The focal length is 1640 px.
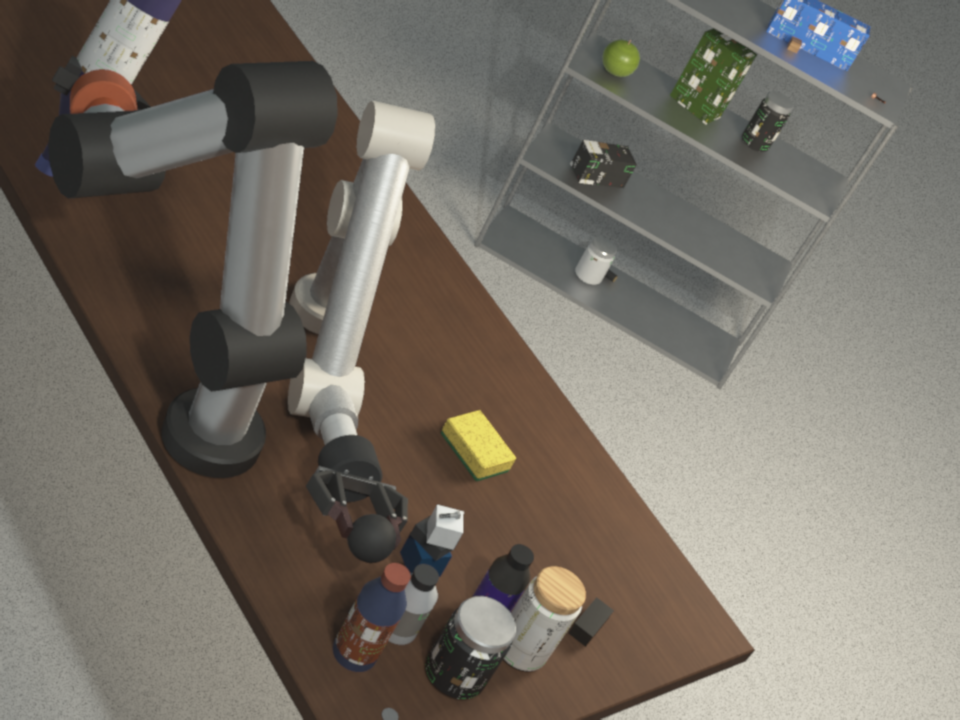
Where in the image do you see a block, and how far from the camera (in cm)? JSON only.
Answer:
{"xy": [591, 622], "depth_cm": 204.1}

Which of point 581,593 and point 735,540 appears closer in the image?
point 581,593

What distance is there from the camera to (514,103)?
411.7 cm

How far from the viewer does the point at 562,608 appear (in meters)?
1.894

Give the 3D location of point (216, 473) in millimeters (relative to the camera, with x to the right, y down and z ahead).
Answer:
(-320, 138, 1999)

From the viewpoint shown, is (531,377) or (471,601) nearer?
(471,601)

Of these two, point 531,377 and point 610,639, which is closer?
point 610,639

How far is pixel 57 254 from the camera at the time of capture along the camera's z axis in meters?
2.180

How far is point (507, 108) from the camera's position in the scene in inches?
160.97

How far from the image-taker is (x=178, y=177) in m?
2.382

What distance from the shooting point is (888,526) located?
3.495 meters

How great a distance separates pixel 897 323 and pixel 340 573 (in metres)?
2.426

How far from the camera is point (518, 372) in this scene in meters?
2.357

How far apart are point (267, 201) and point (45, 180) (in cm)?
58.3

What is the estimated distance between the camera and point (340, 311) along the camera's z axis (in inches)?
82.07

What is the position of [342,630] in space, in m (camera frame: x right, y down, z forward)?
(-0.156, 0.308, 1.870)

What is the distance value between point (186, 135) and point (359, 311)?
370 mm

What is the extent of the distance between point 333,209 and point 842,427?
1.849 metres
